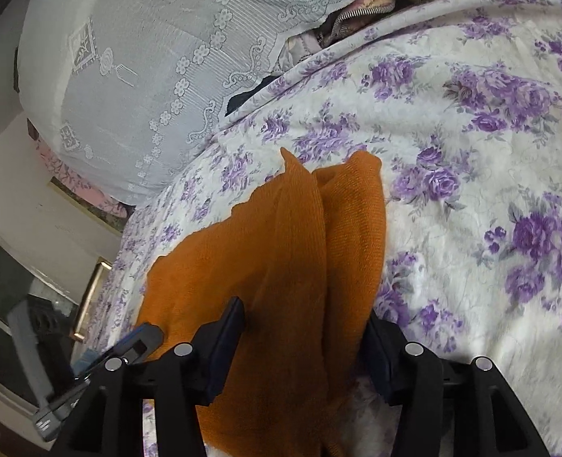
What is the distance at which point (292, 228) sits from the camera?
0.13m

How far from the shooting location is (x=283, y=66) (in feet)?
1.34

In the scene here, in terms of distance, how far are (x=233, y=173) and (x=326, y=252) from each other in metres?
0.26

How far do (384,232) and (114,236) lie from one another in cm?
195.5

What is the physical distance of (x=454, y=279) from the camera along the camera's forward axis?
78 millimetres

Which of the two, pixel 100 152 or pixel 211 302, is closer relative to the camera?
pixel 211 302

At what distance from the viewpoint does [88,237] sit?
1.40 meters

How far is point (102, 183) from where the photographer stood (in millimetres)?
937

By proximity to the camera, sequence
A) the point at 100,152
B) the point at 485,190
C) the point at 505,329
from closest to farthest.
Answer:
the point at 505,329
the point at 485,190
the point at 100,152

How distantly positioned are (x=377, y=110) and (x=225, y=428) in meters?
0.22

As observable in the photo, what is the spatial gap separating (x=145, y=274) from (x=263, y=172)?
0.942ft

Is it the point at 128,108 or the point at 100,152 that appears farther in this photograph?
the point at 100,152

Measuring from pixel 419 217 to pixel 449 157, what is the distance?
40 millimetres

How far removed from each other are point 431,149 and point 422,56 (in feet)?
0.28

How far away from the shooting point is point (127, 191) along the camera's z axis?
958 millimetres

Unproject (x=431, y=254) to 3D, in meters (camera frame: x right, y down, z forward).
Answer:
(0.064, 0.011, 0.092)

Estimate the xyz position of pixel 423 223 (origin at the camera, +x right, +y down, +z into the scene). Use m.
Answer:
(0.066, -0.003, 0.103)

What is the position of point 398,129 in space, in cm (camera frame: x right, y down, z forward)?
(7.8, -6.8, 14.6)

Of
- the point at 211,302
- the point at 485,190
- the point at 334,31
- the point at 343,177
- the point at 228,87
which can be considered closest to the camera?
the point at 485,190

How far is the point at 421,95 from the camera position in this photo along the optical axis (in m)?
0.13

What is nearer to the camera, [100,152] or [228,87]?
[228,87]

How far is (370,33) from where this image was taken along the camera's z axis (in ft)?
0.56

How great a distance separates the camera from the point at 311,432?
0.07 meters
